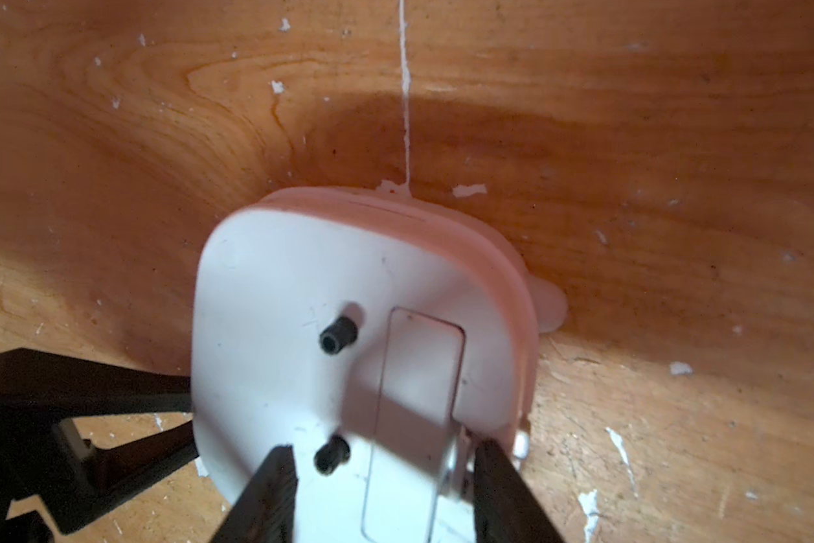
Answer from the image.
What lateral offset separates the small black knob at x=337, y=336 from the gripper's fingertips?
1.2 centimetres to the left
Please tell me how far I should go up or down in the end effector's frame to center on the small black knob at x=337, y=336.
2.1 centimetres up
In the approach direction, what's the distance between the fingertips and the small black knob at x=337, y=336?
1.6 centimetres
